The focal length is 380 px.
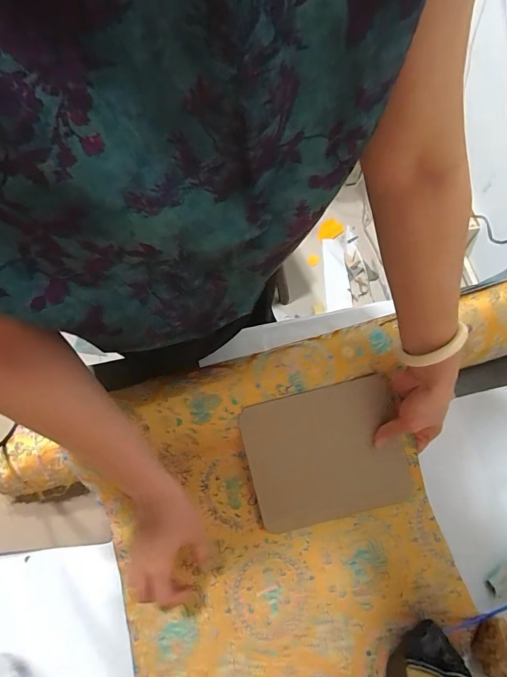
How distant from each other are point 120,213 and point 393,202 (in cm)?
26.3

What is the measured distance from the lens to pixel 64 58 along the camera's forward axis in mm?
157

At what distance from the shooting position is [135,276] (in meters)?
0.255

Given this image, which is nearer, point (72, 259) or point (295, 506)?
point (72, 259)

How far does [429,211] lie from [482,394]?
323 mm

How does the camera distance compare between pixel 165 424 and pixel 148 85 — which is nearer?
pixel 148 85

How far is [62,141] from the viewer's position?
6.76 inches

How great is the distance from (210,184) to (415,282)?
10.02 inches

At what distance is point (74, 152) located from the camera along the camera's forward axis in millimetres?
177

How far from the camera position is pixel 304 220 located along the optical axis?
0.933 ft

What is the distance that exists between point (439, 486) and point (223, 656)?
0.345 meters

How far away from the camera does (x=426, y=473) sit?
510mm

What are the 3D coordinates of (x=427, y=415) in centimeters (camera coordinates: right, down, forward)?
(21.1, 9.3, 44.6)

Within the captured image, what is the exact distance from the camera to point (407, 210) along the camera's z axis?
353 millimetres

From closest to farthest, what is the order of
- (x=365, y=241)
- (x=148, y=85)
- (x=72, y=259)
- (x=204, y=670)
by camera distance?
1. (x=148, y=85)
2. (x=72, y=259)
3. (x=204, y=670)
4. (x=365, y=241)

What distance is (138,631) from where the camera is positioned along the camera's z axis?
1.499 ft

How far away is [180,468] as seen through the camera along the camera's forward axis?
19.35 inches

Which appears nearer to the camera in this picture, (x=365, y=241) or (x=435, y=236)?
(x=435, y=236)

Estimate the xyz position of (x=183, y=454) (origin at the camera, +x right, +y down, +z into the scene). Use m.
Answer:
(-0.088, 0.147, 0.483)

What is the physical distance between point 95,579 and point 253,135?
21.07 inches

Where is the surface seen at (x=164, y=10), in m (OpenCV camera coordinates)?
(-0.036, -0.133, 0.156)

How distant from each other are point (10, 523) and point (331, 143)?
580mm

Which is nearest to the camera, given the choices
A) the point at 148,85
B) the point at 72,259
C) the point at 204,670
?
the point at 148,85
